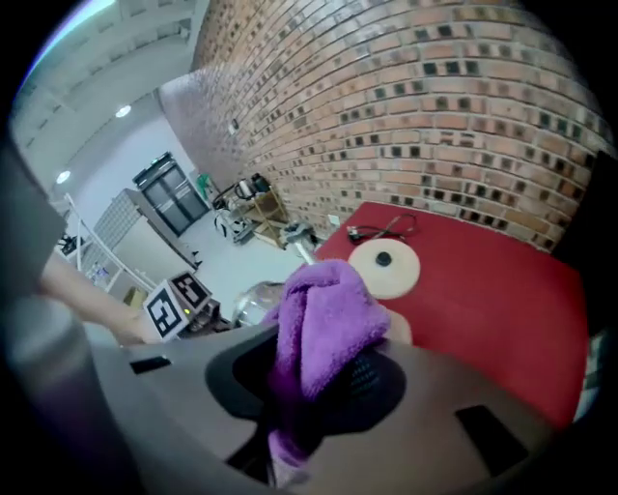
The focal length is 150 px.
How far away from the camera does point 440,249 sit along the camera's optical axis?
278mm

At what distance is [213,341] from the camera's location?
0.059 m

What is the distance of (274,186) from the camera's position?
1419 mm

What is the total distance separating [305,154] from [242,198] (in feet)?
3.173

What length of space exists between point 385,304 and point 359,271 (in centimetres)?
8.9

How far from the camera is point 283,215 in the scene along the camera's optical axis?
5.485 feet

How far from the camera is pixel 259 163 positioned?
130.9 centimetres

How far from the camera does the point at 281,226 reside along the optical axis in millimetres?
1812

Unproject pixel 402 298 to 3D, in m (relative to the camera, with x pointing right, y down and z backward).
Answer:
(0.182, 0.103, -0.247)

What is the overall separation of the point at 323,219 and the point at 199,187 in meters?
4.168

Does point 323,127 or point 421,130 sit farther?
point 323,127

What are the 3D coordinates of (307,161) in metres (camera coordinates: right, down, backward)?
(-0.010, -0.561, -0.898)

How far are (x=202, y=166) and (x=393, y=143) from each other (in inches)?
187.05

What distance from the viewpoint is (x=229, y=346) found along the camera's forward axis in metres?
0.057

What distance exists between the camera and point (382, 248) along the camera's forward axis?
12.84 inches

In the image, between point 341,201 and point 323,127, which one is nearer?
point 323,127
